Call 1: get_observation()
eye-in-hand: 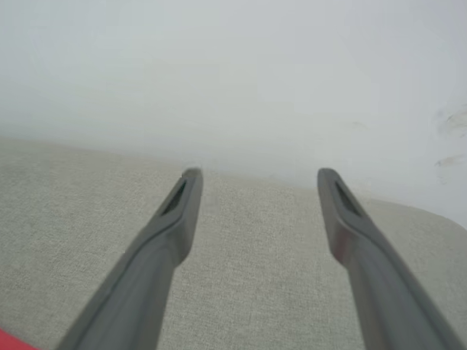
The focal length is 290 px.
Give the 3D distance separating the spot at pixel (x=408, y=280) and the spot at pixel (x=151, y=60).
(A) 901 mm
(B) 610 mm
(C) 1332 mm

(B) 610 mm

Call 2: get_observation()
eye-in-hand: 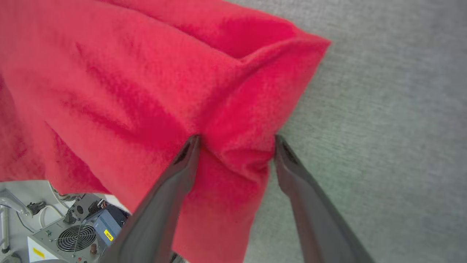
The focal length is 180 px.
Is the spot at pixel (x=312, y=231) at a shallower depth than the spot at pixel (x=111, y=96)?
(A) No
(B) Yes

(B) Yes

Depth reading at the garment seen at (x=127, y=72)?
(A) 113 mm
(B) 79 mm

(A) 113 mm

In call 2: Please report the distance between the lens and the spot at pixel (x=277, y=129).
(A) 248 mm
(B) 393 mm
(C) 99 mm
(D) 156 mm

(C) 99 mm

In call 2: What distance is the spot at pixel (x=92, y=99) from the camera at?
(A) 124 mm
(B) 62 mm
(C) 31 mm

(A) 124 mm

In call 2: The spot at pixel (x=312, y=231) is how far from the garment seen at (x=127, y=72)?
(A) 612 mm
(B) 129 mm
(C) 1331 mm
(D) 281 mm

(B) 129 mm

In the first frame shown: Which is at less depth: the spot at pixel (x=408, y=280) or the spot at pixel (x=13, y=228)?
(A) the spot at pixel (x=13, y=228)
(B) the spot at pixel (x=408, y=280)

(B) the spot at pixel (x=408, y=280)

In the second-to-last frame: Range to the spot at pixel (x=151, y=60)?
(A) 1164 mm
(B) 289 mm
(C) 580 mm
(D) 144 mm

(C) 580 mm

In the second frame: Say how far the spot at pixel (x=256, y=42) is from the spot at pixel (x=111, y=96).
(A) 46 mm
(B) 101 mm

(B) 101 mm

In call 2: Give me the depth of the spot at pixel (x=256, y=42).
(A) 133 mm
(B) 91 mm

(B) 91 mm

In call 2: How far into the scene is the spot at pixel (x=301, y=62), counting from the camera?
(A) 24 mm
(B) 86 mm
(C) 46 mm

(B) 86 mm

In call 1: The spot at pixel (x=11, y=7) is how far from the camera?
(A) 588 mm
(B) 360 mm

(A) 588 mm

